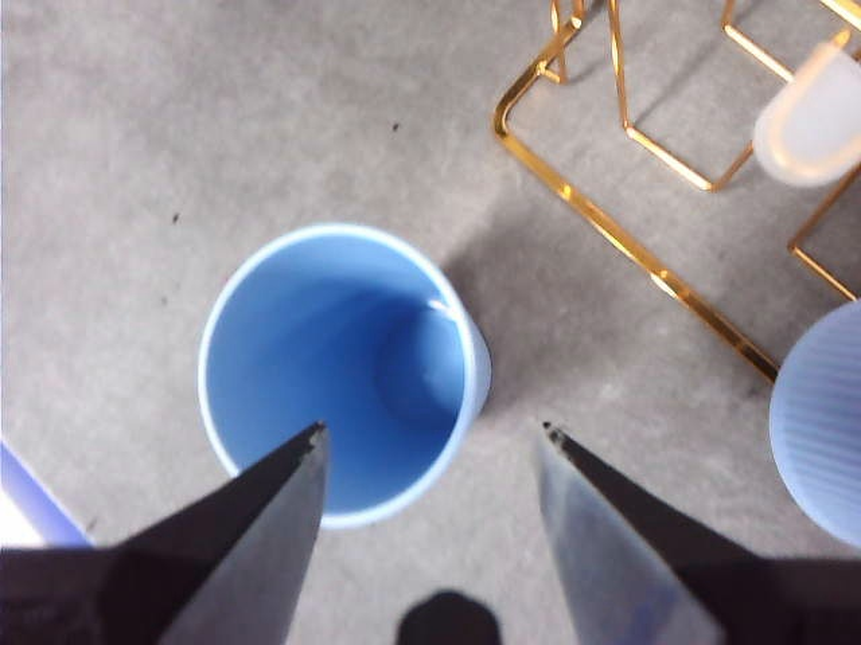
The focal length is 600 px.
Q: Making a collage where they overlap and the real depth order is kept, which of the blue strip or the ribbed blue cup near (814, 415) goes behind?
A: the blue strip
Q: Suppose something hits the blue strip on the side opposite the ribbed blue cup. Does the blue strip move left or right in the image?
A: right
Q: Rotate the picture so its left edge becomes the top. Is the ribbed blue cup now above or below the blue strip?
A: below
